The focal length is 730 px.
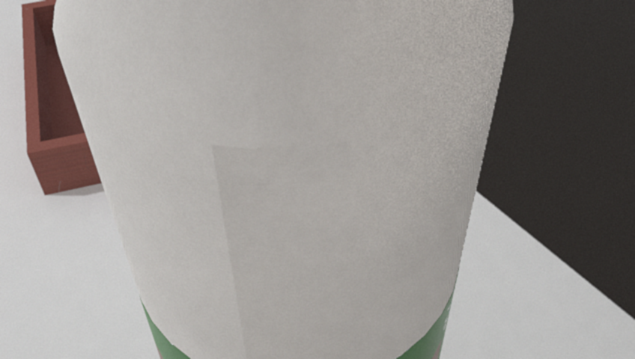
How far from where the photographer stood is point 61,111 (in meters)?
0.466

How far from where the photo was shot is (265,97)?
109 millimetres

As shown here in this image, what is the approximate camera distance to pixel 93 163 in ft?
1.357

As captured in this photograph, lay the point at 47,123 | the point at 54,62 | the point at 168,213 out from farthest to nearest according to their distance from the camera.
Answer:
1. the point at 54,62
2. the point at 47,123
3. the point at 168,213

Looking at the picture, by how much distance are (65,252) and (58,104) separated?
4.84 inches

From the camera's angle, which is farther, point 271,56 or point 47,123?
point 47,123

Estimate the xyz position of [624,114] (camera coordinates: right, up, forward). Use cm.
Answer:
(26.4, 5.6, 62.4)

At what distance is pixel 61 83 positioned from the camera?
0.485 m

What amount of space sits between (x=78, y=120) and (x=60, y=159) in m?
0.062

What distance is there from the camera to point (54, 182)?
415mm

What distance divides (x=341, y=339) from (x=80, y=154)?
29.0 centimetres

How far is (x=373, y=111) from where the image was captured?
0.112m

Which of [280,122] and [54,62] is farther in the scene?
[54,62]

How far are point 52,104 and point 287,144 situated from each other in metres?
0.399

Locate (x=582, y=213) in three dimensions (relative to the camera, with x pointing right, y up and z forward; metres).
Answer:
(0.264, -0.034, 0.723)

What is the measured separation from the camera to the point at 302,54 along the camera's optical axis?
10.7 cm

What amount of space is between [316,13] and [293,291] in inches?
2.26

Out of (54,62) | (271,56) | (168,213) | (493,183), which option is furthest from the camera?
(493,183)

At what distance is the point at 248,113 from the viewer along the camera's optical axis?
0.361 ft

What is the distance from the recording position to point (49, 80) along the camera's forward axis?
488 mm

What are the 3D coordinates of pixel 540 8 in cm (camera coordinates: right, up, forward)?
(19.9, 15.3, 64.7)

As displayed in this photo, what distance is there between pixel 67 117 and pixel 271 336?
13.84 inches
